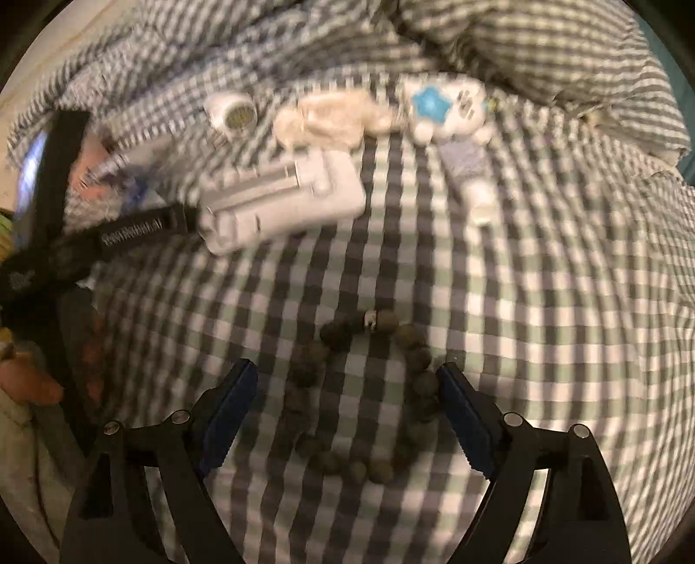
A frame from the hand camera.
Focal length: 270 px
which farther the surface at (x=265, y=514) or the surface at (x=337, y=143) = the surface at (x=337, y=143)
Euclidean the surface at (x=472, y=155)–the surface at (x=171, y=173) = 27.2 cm
the surface at (x=171, y=173) depth from viewpoint = 20.9 cm
lens-to-surface at (x=358, y=135) distance = 15.8 cm
est. distance the surface at (x=358, y=135) to the surface at (x=337, y=143) = 1.5 cm
